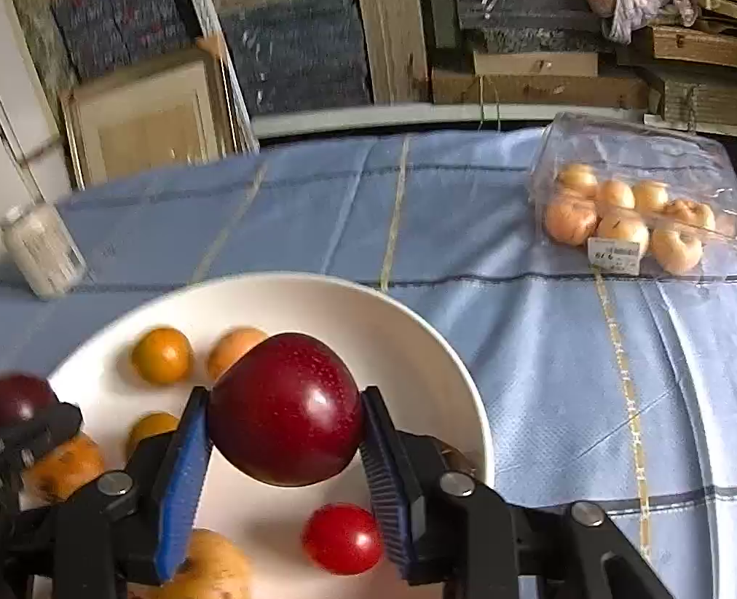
camera to the spot at [414, 429] distance pls
Reply in plain English.
21.4 cm, roughly.
Depth of the spot at [47, 126] from the viewer? Reply in plain English.
That's 115.7 cm.
Please identify which of the spot at [7, 61] and the spot at [481, 500] is nearest the camera. Reply in plain English.
The spot at [481, 500], I think.
distance camera the spot at [615, 331]
Reply in plain English.
I'd estimate 25.0 cm.
How much distance lies between the spot at [47, 126] and the spot at [481, 500], point to point? Reply in plain English.
They're about 166.7 cm apart.
